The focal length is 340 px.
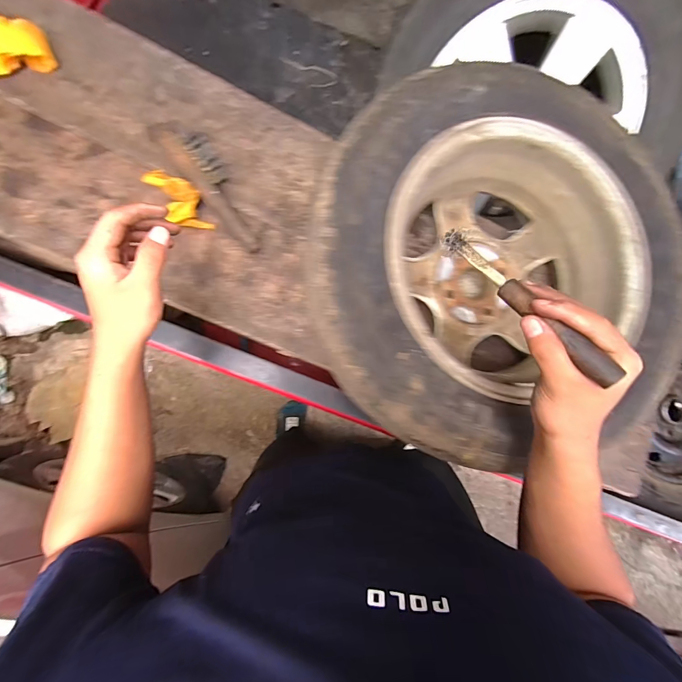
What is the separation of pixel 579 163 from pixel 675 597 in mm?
2014

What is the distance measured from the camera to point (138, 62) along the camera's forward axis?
1.669 feet

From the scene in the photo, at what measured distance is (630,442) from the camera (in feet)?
1.907

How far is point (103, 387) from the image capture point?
0.316 meters

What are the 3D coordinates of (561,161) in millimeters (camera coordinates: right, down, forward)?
(298, -242, 464)

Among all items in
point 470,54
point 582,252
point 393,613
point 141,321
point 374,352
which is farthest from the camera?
point 470,54

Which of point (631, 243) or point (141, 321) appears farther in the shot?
point (631, 243)

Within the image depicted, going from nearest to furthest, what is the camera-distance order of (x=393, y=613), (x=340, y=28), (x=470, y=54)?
1. (x=393, y=613)
2. (x=470, y=54)
3. (x=340, y=28)

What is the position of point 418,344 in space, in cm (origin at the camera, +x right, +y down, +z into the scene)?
(8.7, 0.5, 38.2)

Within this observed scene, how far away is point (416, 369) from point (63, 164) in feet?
1.768

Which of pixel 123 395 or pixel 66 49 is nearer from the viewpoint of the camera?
pixel 123 395

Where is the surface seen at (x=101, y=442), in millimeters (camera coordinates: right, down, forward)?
(-224, 97, 323)

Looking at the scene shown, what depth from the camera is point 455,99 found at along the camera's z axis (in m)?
0.412

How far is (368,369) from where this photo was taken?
1.193 ft

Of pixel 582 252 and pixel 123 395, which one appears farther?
pixel 582 252

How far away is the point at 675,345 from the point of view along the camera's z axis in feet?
1.477

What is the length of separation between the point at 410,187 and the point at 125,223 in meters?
0.297

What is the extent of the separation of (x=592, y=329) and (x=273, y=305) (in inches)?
15.45

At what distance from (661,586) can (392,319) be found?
2.011 meters

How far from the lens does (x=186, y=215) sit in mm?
485

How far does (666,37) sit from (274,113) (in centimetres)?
59.3

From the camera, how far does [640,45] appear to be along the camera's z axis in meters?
0.524

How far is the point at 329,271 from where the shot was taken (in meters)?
0.372
